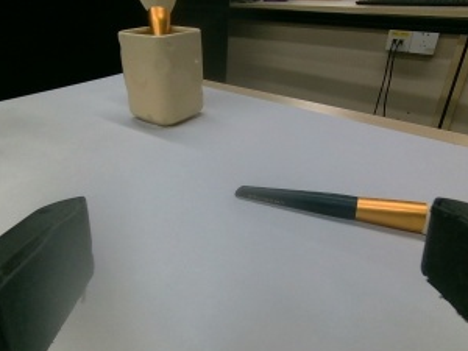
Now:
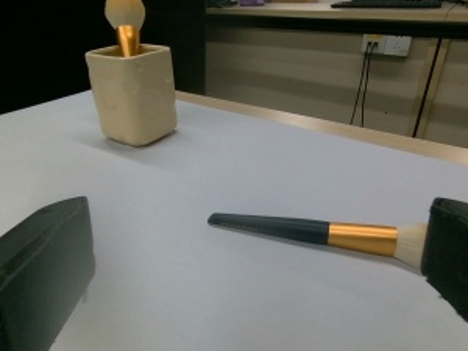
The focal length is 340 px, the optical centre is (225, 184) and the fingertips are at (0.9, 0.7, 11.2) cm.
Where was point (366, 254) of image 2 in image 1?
[394, 229]
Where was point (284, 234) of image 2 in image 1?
[312, 208]
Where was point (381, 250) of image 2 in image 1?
[409, 225]
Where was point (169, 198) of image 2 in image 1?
[195, 173]
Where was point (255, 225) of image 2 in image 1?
[282, 198]
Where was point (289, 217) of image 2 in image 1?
[317, 191]
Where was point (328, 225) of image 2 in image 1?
[356, 200]
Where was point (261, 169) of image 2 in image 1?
[287, 149]
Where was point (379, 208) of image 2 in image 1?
[406, 188]
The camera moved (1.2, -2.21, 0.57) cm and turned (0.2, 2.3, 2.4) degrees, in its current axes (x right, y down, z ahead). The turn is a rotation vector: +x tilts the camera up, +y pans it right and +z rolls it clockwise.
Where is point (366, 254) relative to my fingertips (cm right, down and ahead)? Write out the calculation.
Match in image 1: (394, 229)
Lens distortion: small
Corrected for the turn = (394, 229) rotated by (-0.2, -2.3, -2.4) degrees = (379, 223)
Parallax in y = 223 - 254 = -31 px
Pixels from centre = 223 - 184 = 39 px
Depth = (focal length · move down - pixels from centre · move ahead) / parallax = (340 · (-2.21) - 39 · 0.57) / (-31) = (-751.4 - 22.23) / (-31) = -773.63 / (-31) = 25.0 cm
Right of the camera = (x - centre x) · depth / focal length = (366 - 225) · 25.0 / 340 = 10.4 cm
Down from the camera = (y - centre y) · depth / focal length = (254 - 184) · 25.0 / 340 = 5.1 cm
From the fingertips = (right, down, depth) - fingertips = (10.4, 5.1, 25.0) - (0.9, 0.7, 11.2) = (9.5, 4.4, 13.8) cm
Is that point where the fingertips would close? no
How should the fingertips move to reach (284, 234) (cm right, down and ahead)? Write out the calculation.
Match in image 1: (312, 208)
Lens distortion: small
Corrected for the turn = (312, 208) rotated by (-0.2, -2.3, -2.4) degrees = (299, 206)
Parallax in y = 206 - 234 = -28 px
Pixels from centre = 206 - 184 = 22 px
Depth = (focal length · move down - pixels from centre · move ahead) / parallax = (340 · (-2.21) - 22 · 0.57) / (-28) = (-751.4 - 12.54) / (-28) = -763.94 / (-28) = 27.3 cm
Right of the camera = (x - centre x) · depth / focal length = (284 - 225) · 27.3 / 340 = 4.7 cm
Down from the camera = (y - centre y) · depth / focal length = (234 - 184) · 27.3 / 340 = 4.0 cm
From the fingertips = (right, down, depth) - fingertips = (4.7, 4.0, 27.3) - (0.9, 0.7, 11.2) = (3.8, 3.3, 16.1) cm
Is that point where the fingertips would close? no
